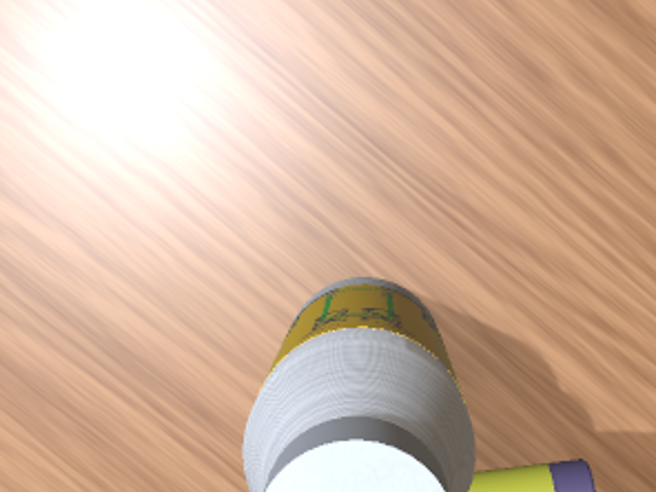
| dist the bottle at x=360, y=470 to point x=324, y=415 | 0.020 metres |
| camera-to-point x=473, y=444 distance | 0.178 metres |
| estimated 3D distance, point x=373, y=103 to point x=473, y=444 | 0.115 metres |
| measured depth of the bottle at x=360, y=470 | 0.141 metres |
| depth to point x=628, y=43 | 0.260 metres |
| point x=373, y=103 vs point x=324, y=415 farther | point x=373, y=103 |
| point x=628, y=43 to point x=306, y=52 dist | 0.086 metres |
